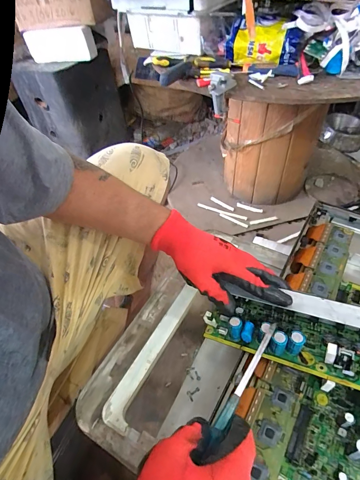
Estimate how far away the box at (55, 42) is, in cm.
108.9
